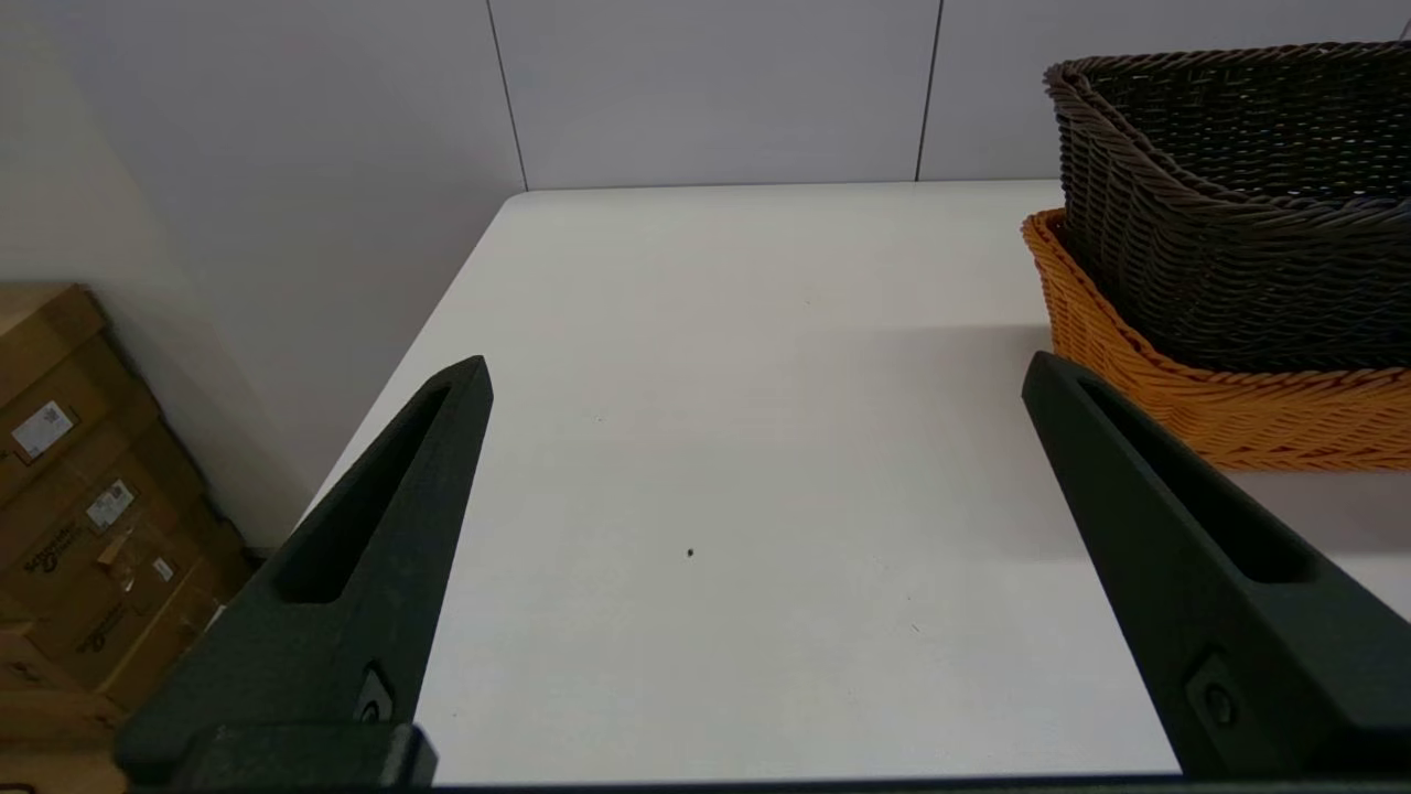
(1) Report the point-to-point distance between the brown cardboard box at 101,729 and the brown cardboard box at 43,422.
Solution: That's roughly 51.2 centimetres.
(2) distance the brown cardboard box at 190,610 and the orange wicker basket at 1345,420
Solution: The distance is about 149.7 centimetres.
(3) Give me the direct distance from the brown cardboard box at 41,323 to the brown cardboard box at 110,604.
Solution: Close to 42.0 centimetres.
